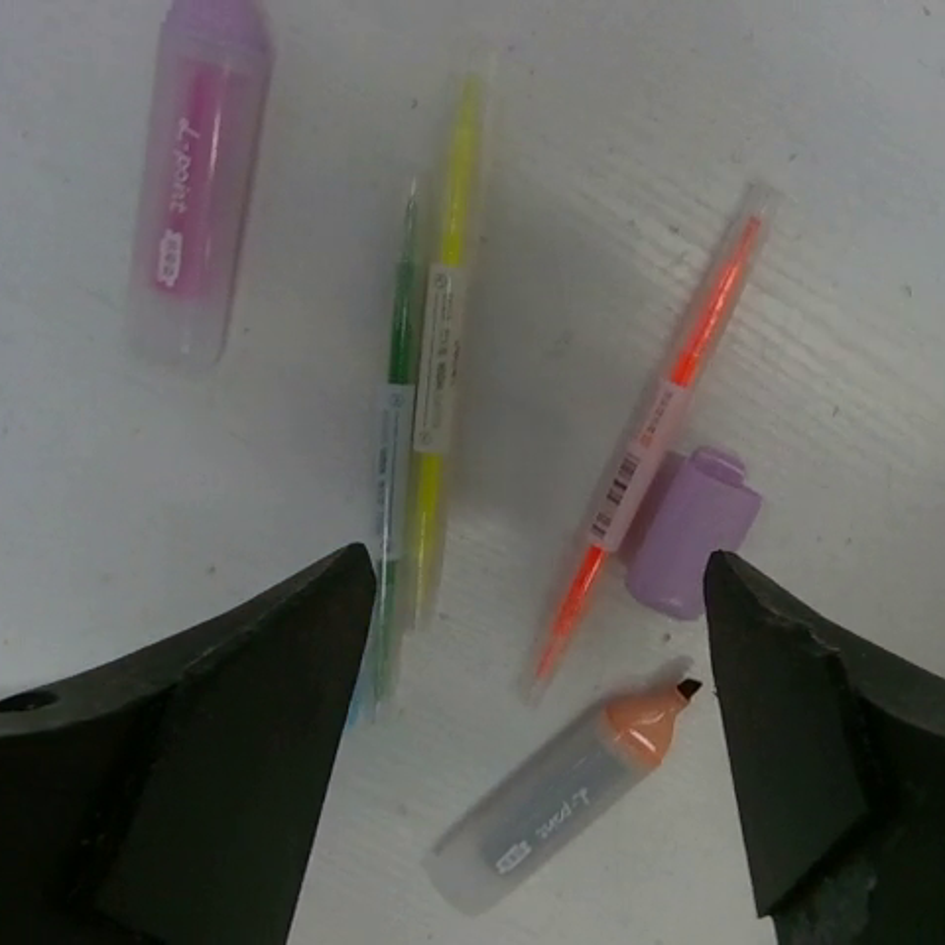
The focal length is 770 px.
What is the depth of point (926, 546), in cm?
21.9
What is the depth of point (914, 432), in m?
0.21
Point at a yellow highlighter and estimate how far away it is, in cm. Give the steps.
Position in the image: (465, 158)
Edges: (413, 624), (472, 72)
Size in pixels = √((472 − 413)² + (624 − 72)²) = 555 px
Physical size ≈ 14.7 cm
Distance = focal length × physical size / size in pixels = 770 × 14.7 / 555 = 20.4 cm
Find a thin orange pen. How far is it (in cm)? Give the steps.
Position in the image: (654, 434)
Edges: (533, 678), (772, 189)
Size in pixels = √((772 − 533)² + (678 − 189)²) = 544 px
Physical size ≈ 14.9 cm
Distance = focal length × physical size / size in pixels = 770 × 14.9 / 544 = 21.1 cm
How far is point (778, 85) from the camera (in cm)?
18.8
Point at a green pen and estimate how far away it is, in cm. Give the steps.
Position in the image: (378, 670)
Edges: (373, 717), (419, 227)
Size in pixels = √((419 − 373)² + (717 − 227)²) = 492 px
Physical size ≈ 14.1 cm
Distance = focal length × physical size / size in pixels = 770 × 14.1 / 492 = 22.1 cm
